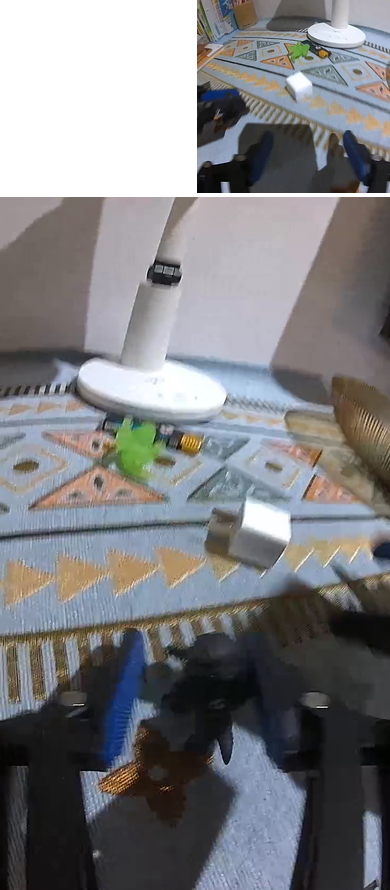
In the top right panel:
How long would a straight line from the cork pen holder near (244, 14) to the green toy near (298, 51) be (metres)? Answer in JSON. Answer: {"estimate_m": 0.384}
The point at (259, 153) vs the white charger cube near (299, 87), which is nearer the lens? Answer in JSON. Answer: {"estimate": "point at (259, 153)"}
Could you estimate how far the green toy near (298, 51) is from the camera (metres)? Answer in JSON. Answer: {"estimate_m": 0.240}
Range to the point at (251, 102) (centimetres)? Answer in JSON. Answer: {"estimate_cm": 19.1}
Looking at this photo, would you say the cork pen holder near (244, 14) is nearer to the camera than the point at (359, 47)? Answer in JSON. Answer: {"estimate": false}
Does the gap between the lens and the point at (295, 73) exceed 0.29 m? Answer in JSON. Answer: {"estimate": false}
